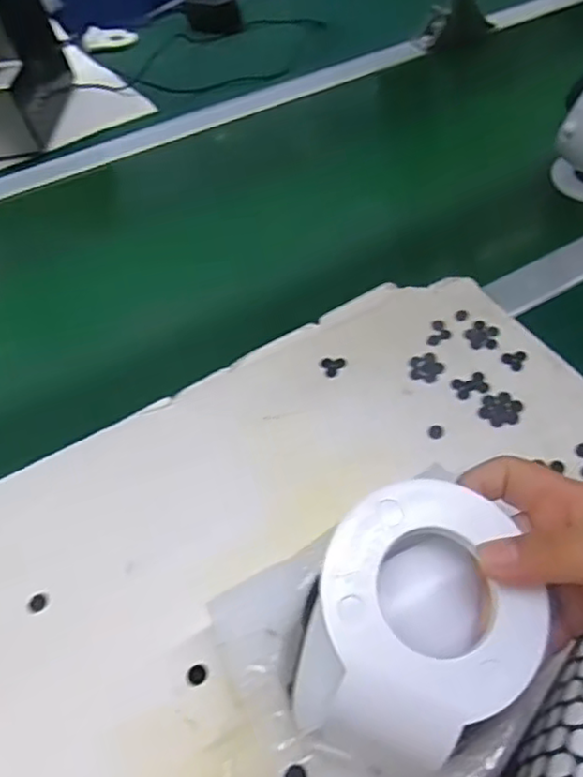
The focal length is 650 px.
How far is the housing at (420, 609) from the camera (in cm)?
24.6
